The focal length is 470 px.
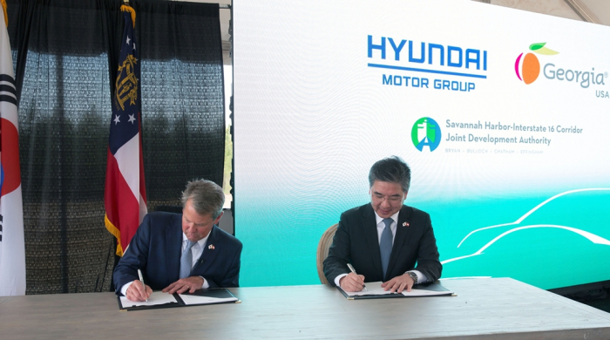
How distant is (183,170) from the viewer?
142 inches

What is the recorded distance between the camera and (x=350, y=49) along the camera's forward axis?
13.0 ft

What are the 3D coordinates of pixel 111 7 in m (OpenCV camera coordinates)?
(-1.40, -1.18, 3.44)

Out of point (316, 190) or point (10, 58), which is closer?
point (10, 58)

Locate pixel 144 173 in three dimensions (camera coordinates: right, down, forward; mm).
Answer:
(-1191, 29, 3506)

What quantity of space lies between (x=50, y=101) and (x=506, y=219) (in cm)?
409

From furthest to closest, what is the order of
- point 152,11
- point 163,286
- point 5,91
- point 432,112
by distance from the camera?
point 432,112 → point 152,11 → point 5,91 → point 163,286

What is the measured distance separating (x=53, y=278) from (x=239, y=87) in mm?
1925

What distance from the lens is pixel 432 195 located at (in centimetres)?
432

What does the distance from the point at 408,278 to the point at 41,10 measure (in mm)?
3018

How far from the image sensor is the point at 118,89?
3295 millimetres

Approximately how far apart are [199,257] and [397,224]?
1062 mm

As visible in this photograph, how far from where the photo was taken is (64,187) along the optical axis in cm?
337

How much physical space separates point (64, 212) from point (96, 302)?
5.43 ft

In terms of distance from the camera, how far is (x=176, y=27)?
3.58 meters

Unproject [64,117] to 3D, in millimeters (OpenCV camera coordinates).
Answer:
(-1709, -374, 3355)

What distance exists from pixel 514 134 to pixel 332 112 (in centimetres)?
196

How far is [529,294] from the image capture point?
2.29 metres

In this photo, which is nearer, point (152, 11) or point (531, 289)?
point (531, 289)

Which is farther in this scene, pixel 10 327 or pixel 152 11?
pixel 152 11

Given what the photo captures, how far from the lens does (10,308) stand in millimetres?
1860

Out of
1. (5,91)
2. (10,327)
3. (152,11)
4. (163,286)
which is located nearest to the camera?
(10,327)

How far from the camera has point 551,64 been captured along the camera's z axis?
481 centimetres
